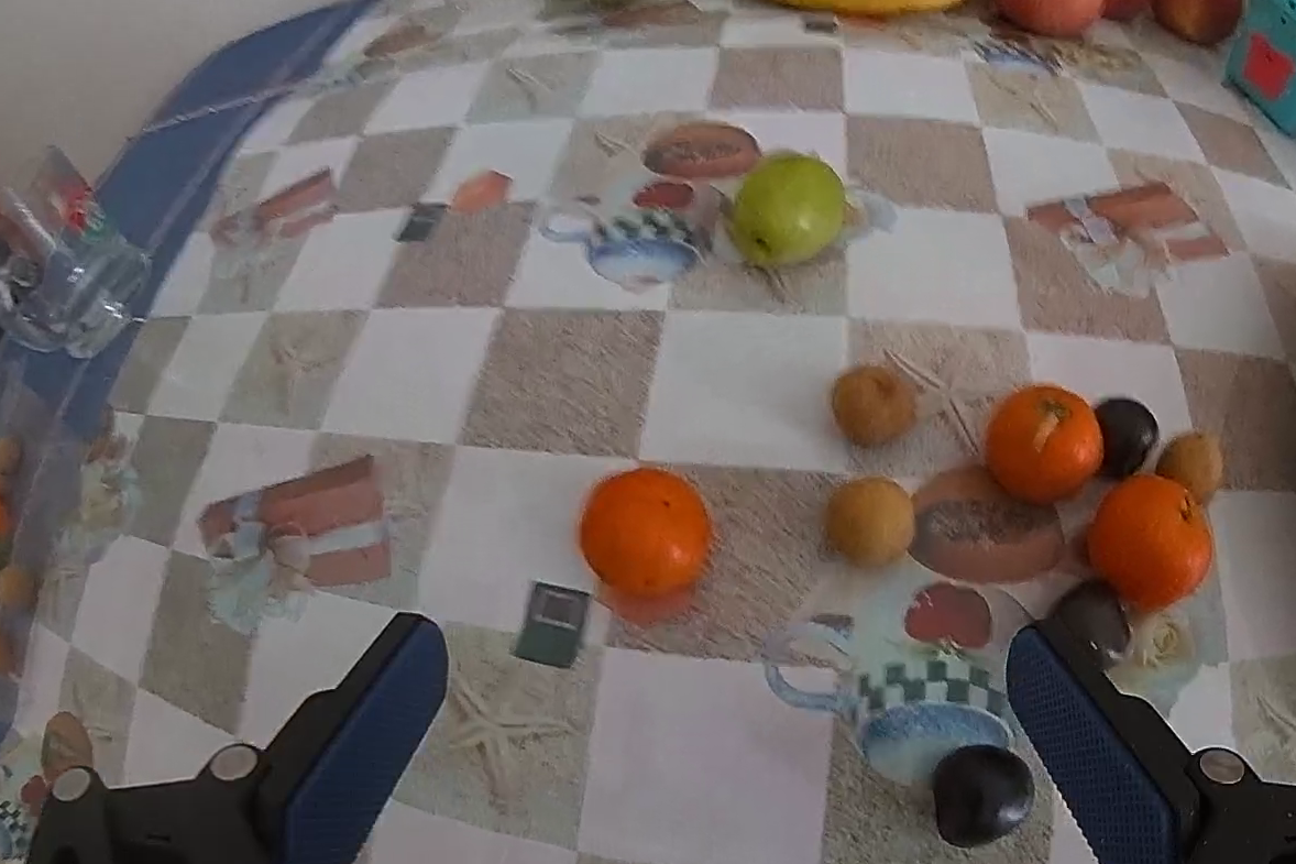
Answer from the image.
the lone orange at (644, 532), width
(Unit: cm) 3.7 cm
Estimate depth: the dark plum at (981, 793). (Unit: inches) 5.5 in
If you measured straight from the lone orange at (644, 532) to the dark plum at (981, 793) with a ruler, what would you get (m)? 0.111 m
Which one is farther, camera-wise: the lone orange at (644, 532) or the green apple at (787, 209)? the green apple
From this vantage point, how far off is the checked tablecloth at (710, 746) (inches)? 6.7 in
